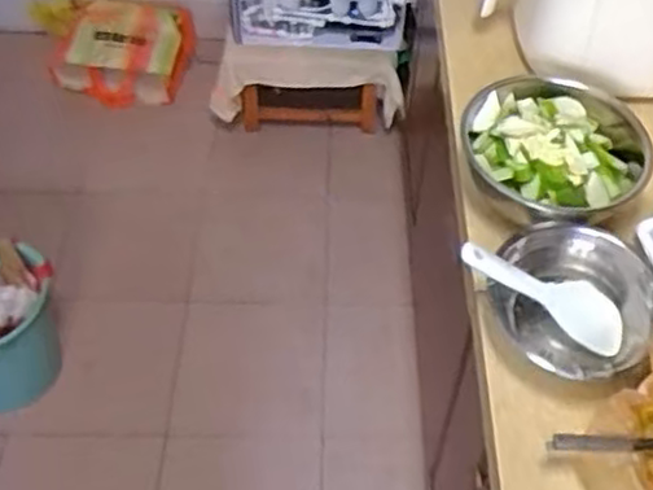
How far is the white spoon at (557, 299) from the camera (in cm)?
81.1
